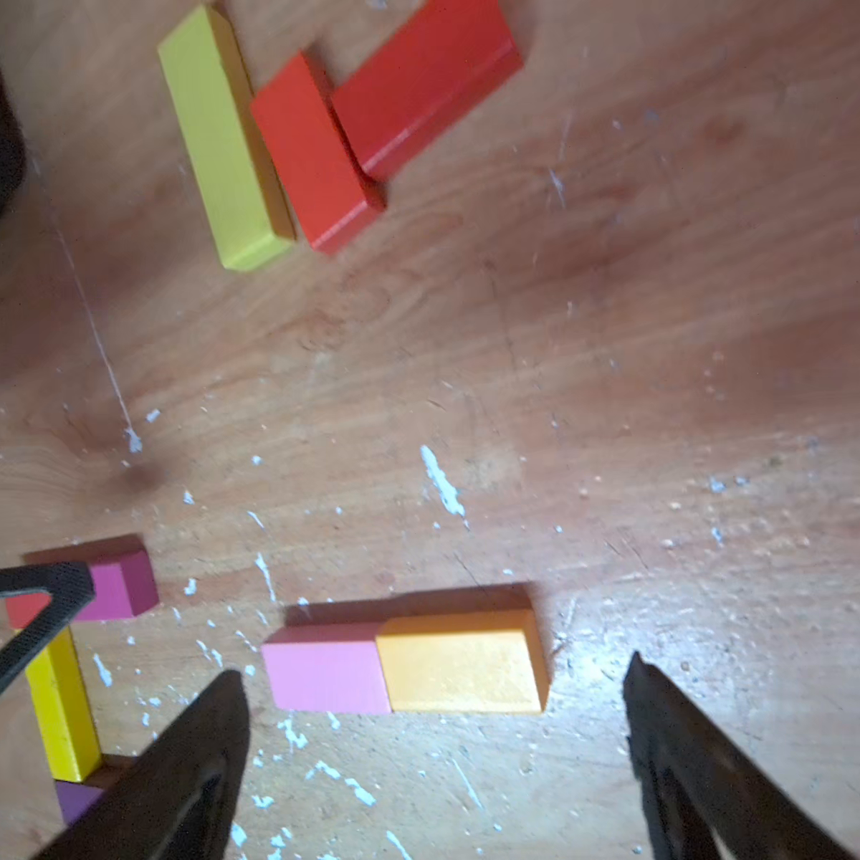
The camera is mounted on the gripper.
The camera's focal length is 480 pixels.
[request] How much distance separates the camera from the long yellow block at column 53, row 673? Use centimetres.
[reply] 29.2 centimetres.
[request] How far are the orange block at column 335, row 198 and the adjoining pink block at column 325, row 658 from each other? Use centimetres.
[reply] 16.9 centimetres.
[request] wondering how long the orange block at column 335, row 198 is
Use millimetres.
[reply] 65 millimetres.
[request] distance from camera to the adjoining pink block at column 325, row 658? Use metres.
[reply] 0.200 metres.
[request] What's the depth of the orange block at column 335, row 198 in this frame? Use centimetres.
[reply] 17.7 centimetres.
